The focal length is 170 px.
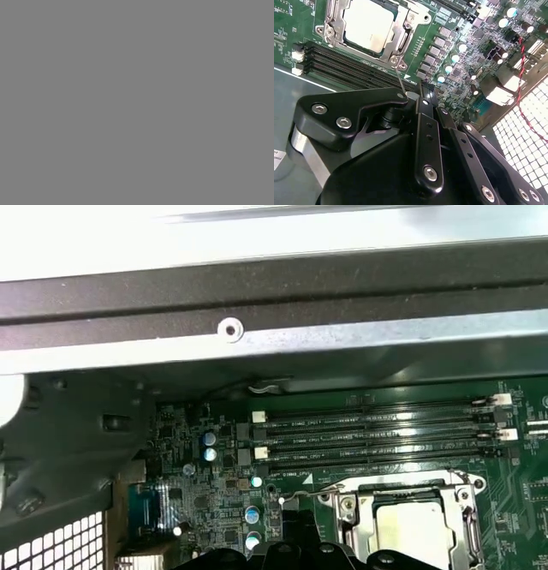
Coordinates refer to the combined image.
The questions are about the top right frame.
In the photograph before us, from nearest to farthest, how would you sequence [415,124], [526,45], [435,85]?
[415,124]
[526,45]
[435,85]

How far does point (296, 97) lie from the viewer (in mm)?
182

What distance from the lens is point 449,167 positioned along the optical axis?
0.266ft

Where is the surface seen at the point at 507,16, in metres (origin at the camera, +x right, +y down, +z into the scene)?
(0.087, -0.076, 0.149)

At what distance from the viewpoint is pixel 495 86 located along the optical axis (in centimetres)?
17.1

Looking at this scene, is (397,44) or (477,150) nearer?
(477,150)

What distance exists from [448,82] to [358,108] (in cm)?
14.0

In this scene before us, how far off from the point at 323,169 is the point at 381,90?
57mm

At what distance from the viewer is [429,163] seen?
67mm

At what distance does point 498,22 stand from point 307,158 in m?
0.179

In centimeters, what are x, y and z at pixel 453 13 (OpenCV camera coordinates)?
(4.0, -8.2, 15.6)

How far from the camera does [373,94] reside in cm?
10.1

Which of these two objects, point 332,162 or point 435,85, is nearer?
point 332,162

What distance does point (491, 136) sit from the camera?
0.187 m

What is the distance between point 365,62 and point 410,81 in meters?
0.057

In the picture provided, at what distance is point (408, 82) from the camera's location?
204 mm

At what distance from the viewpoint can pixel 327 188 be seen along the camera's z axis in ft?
0.170
